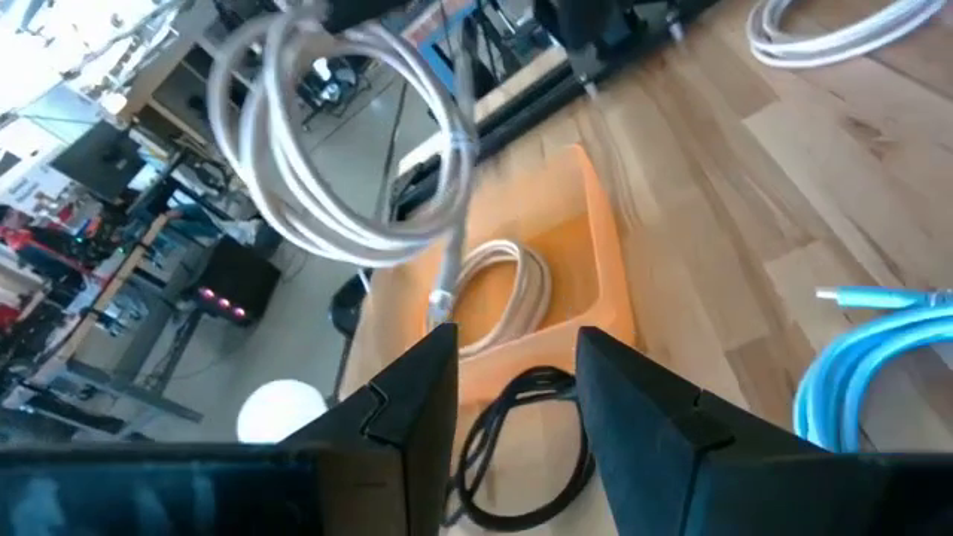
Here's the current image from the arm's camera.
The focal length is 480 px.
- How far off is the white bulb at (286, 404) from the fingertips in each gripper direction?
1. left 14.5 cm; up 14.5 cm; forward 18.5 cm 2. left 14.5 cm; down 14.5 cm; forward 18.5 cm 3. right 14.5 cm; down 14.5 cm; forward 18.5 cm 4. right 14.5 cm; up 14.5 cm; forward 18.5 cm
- 2
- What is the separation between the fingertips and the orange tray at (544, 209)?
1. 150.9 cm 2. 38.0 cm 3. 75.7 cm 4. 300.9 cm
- 2
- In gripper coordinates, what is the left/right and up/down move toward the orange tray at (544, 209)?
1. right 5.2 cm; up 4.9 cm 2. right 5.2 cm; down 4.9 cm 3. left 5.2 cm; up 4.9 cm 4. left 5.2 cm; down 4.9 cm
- 2
